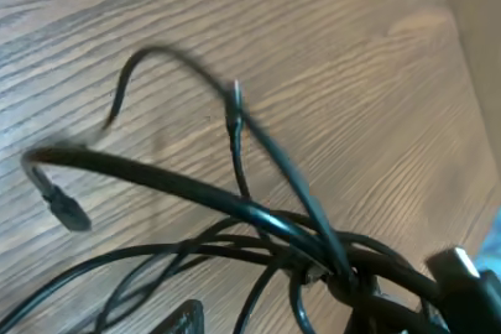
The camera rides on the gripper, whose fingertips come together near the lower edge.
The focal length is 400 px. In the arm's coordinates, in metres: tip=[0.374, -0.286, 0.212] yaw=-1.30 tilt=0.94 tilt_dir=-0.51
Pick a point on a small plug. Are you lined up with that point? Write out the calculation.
Small plug: pixel (68, 212)
Going straight down, the gripper lands at: (46, 270)
Offset right in the picture ≈ 0.009 m
Offset up in the picture ≈ 0.038 m
Picture right, in the arm's axes = (cos(yaw), sin(yaw)) = (cos(-1.30), sin(-1.30)) = (0.267, -0.964)
Picture up, in the arm's axes = (-sin(yaw), cos(yaw)) = (0.964, 0.267)
Move = offset right × picture right + offset up × picture up = 0.009 × (0.267, -0.964) + 0.038 × (0.964, 0.267) = (0.039, 0.001) m
New position = tip + move = (0.374, -0.286) + (0.039, 0.001) = (0.413, -0.285) m
Distance to move = √(0.039² + 0.001²) = 0.039 m
Lined up (within 0.02 m)? 0.039 ≥ 0.02, so no
